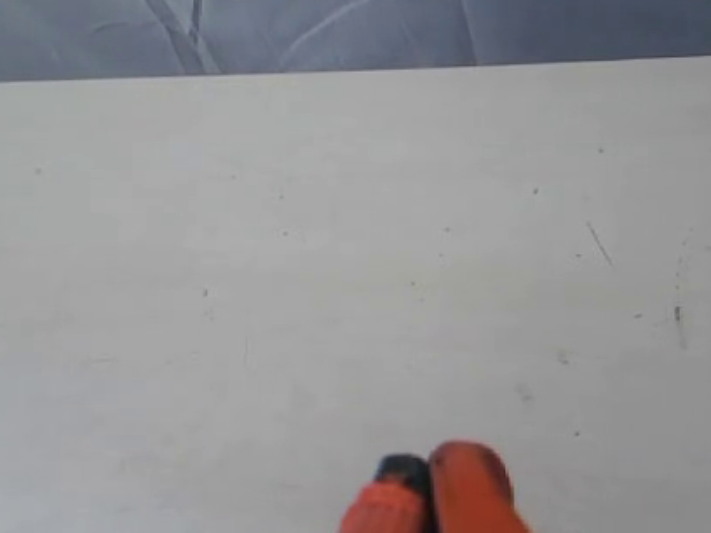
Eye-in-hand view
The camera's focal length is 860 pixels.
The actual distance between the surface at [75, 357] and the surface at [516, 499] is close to 25.8cm.
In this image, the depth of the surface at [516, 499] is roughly 37.1cm.
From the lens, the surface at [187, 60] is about 78.5cm away.
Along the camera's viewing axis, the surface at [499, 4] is 63.3cm out.
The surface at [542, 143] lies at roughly 48.6cm from the camera.
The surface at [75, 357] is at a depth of 48.8cm.
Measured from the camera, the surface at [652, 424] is 37.3cm away.
